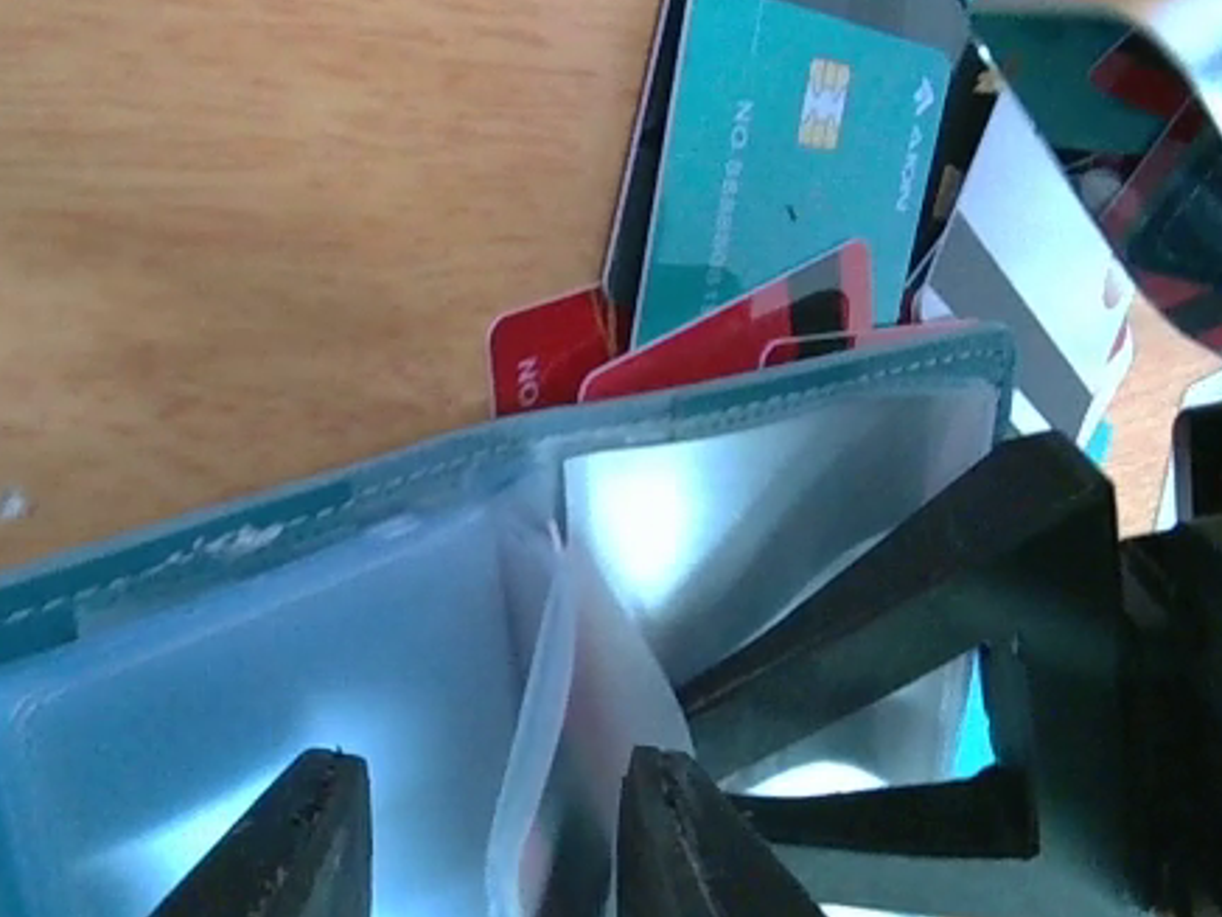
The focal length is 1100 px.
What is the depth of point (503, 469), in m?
0.124
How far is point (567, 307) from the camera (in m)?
0.129
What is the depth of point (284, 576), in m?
0.106
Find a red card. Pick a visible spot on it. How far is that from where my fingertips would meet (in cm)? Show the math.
Where the fingertips would meet: at (494, 810), depth: about 9.5 cm
Red card: at (556, 343), depth: about 13.0 cm
Forward = object depth - fingertip depth = 13.0 - 9.5 = 3.5 cm
Right of the fingertips: about 0.8 cm
Down from the fingertips: about -4.3 cm
Straight-line distance = sqrt(forward^2 + right^2 + down^2) = sqrt(3.5^2 + 0.8^2 + (-4.3)^2) = 5.6 cm
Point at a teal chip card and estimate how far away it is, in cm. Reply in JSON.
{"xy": [805, 113], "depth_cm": 14.1}
